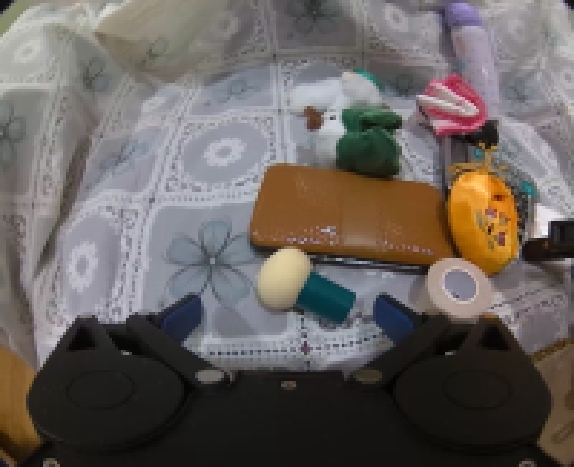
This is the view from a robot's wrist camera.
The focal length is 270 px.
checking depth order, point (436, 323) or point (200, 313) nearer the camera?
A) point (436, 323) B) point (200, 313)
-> A
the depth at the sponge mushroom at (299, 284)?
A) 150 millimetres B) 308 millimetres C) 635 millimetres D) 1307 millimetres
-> A
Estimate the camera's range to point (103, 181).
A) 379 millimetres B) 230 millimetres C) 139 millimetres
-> B
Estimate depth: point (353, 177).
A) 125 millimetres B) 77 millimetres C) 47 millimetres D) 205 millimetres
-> D
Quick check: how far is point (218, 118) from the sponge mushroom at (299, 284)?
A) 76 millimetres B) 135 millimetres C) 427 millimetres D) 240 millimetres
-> D
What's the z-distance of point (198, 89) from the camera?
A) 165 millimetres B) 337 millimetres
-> B
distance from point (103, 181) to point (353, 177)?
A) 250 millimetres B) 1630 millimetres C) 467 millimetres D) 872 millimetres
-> A
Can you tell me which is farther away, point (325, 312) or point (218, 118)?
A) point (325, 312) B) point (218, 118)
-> B
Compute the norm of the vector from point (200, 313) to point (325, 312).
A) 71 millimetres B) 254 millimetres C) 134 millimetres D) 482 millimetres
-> A
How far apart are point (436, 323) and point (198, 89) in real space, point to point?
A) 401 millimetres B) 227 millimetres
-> A
